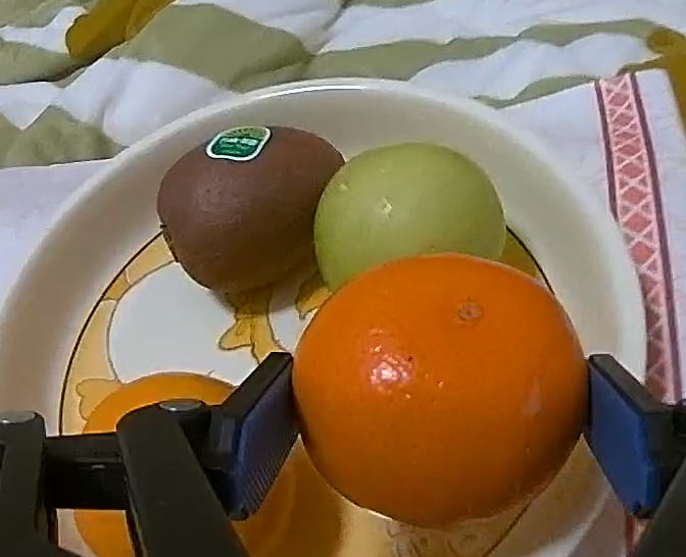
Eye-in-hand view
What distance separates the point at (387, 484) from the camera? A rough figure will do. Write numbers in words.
Twelve centimetres
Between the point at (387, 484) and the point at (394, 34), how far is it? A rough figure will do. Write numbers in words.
Fifty-seven centimetres
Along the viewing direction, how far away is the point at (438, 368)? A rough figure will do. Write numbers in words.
Twelve centimetres
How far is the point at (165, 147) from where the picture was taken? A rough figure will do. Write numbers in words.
Twenty-seven centimetres
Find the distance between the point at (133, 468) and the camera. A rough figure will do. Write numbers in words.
Nine centimetres
